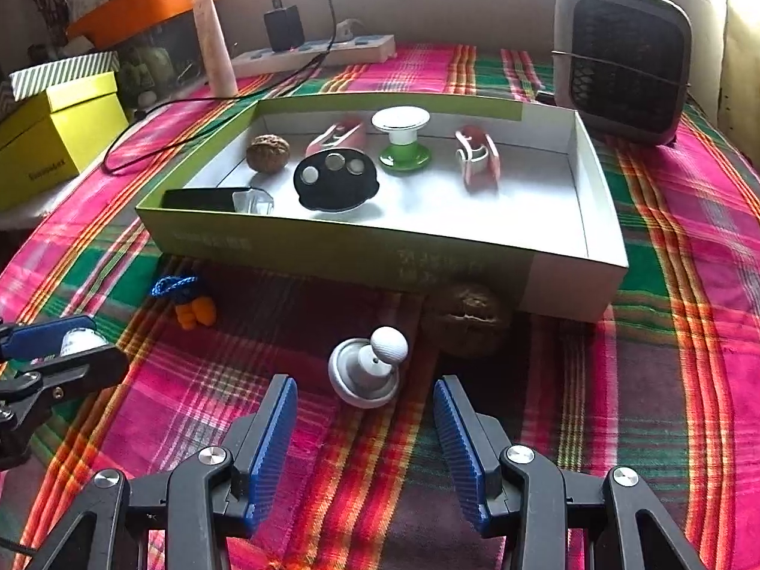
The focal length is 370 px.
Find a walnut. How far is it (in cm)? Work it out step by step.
Pixel: (470, 316)
Endpoints: (422, 314), (510, 326)
Span in the image = √((510 - 422)² + (326 - 314)²) = 89 px
Real span ≈ 3.2 cm
Depth = focal length · real span / span in the image = 370 · 3.2 / 89 = 13.3 cm
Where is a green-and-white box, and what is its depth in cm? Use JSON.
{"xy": [383, 256], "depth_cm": 14.6}
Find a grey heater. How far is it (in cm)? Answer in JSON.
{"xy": [626, 64], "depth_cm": 18.4}
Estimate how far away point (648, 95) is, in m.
0.19
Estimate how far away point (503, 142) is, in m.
0.23
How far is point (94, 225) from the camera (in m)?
0.26
